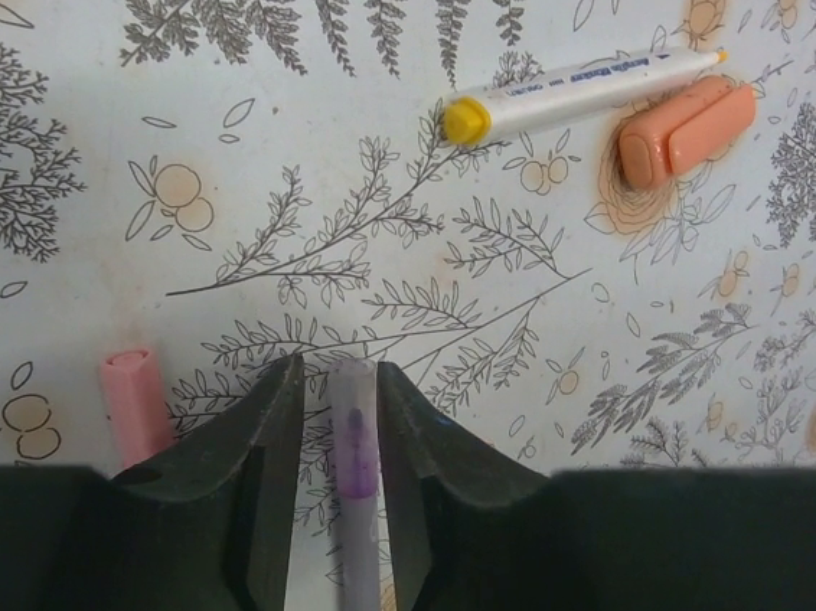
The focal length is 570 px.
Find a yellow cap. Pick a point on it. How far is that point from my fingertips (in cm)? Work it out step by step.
Where the fingertips would meet: pixel (338, 373), depth ~ 14.9 cm
Yellow cap: pixel (467, 120), depth ~ 14.6 cm
Forward = object depth - fingertip depth = 14.6 - 14.9 = -0.3 cm
Right of the fingertips ~ 3.4 cm
Down from the fingertips ~ -6.6 cm
Distance = sqrt(forward**2 + right**2 + down**2) = sqrt((-0.3)**2 + 3.4**2 + (-6.6)**2) = 7.4 cm
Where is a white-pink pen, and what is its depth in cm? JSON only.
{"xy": [352, 378], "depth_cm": 16.0}
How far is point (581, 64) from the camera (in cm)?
16.8
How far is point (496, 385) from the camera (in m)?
0.186
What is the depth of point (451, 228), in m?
0.163
